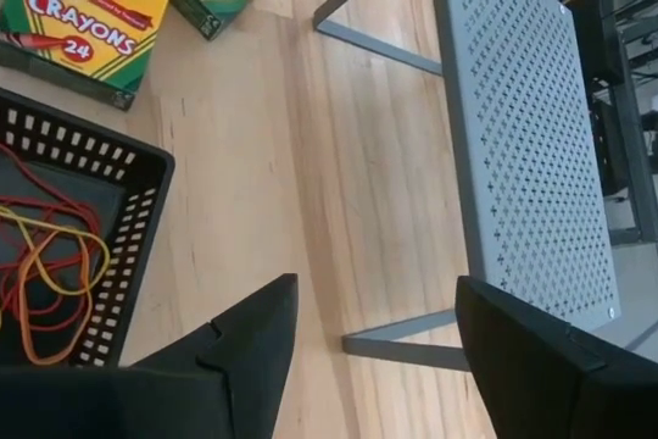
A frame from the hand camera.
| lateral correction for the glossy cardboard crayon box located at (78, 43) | Left. |
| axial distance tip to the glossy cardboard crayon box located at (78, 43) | 16.3 centimeters. |
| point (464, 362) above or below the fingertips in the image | Below. |
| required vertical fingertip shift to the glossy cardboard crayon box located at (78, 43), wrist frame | Up by 7.5 centimeters. |
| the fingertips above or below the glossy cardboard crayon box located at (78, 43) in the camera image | Below. |
